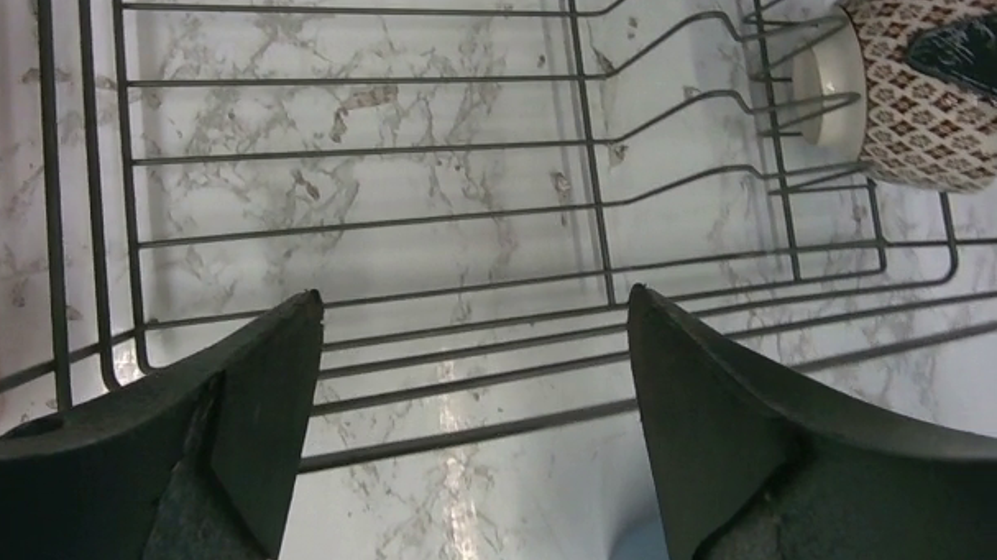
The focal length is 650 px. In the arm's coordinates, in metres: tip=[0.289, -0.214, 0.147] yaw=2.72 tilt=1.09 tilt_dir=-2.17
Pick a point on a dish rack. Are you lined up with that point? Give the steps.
Dish rack: at (429, 322)
Going straight down, the gripper lands at: (375, 326)
Gap right in the image: about 0.023 m
Gap up in the image: about 0.002 m
Image right, in the arm's axes = (cos(yaw), sin(yaw)) = (cos(2.72), sin(2.72)) = (-0.912, 0.409)
Image up, in the arm's axes = (-sin(yaw), cos(yaw)) = (-0.409, -0.912)
Move = gap right * image right + gap up * image up = 0.023 * (-0.912, 0.409) + 0.002 * (-0.409, -0.912) = (-0.022, 0.008) m
New position = tip + move = (0.289, -0.214) + (-0.022, 0.008) = (0.267, -0.206) m
Length of the move = sqrt((-0.022)^2 + 0.008^2) = 0.023 m
Lined up (within 0.02 m)? 0.023 >= 0.02, so no
